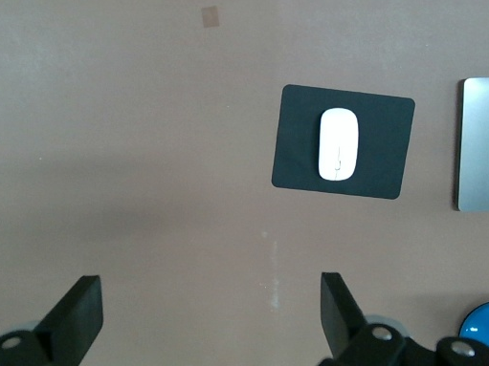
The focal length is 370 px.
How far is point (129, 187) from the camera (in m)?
0.591
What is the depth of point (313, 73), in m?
0.565
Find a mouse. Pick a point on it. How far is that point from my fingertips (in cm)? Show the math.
Where the fingertips would meet: pixel (213, 280), depth ≈ 16.4 cm
Mouse: pixel (339, 136), depth ≈ 56.8 cm
Forward = object depth − fingertip depth = 56.8 − 16.4 = 40.4 cm
Right of the fingertips ≈ 16.8 cm
Down from the fingertips ≈ -6.9 cm
Total distance = √(forward² + right² + down²) = √(40.4² + 16.8² + (-6.9)²) = 44.3 cm
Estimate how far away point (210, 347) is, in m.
0.630
